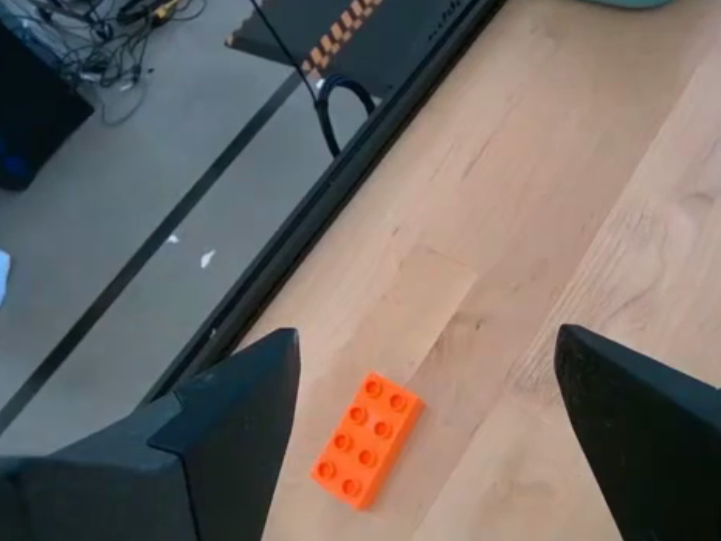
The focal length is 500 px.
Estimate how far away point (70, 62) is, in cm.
214.1
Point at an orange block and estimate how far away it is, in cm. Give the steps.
Location: (366, 439)
Opposite edges: (336, 496), (400, 386)
Apparent size = √((400 - 336)² + (496 - 386)²) = 127 px
True size ≈ 6.3 cm
Depth = focal length · true size / apparent size = 500 · 6.3 / 127 = 24.8 cm
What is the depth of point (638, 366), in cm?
8.2
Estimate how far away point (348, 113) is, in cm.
156.7
